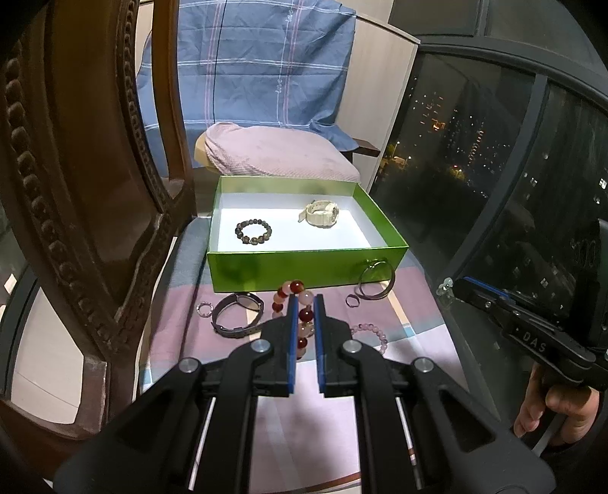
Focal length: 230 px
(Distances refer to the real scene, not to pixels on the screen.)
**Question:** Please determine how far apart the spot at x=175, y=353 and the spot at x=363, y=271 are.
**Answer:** about 260 mm

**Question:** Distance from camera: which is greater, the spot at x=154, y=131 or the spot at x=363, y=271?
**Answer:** the spot at x=154, y=131

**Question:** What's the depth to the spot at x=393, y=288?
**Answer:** about 351 mm

